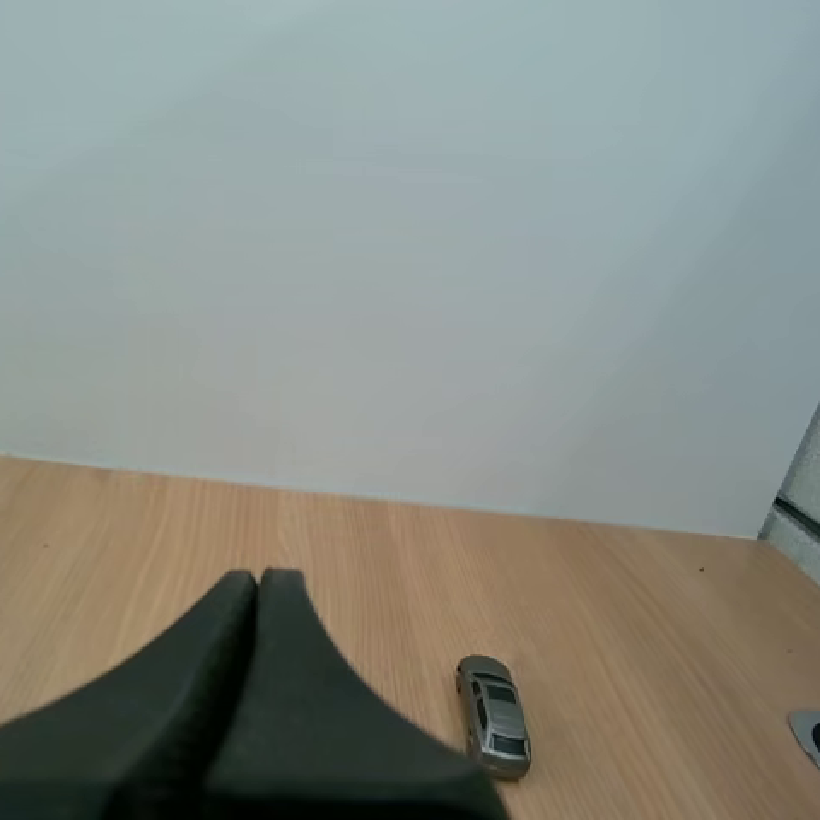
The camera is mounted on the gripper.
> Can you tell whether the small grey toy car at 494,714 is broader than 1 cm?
yes
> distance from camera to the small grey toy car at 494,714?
30.4 cm
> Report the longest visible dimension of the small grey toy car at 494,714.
6.1 cm
